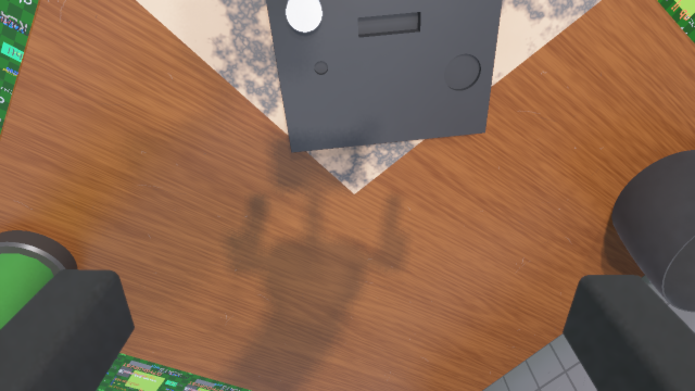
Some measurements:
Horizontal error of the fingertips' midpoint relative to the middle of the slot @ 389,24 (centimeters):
5.4
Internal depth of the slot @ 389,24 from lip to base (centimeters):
1.0
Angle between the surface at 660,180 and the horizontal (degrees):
81
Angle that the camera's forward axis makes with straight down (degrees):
35
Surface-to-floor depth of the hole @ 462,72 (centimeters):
0.4
